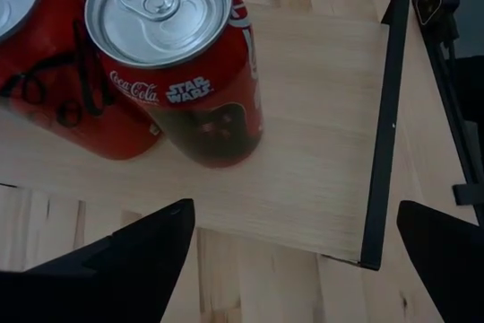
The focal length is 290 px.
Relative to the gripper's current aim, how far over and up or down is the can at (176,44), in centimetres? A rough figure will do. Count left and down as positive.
(4, -6)
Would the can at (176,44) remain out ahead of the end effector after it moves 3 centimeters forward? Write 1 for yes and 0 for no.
0
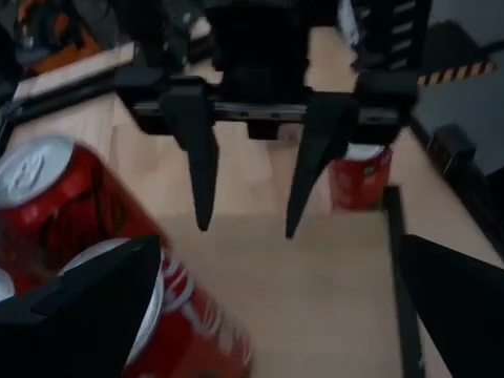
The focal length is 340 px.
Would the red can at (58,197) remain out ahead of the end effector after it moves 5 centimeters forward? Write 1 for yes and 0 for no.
1
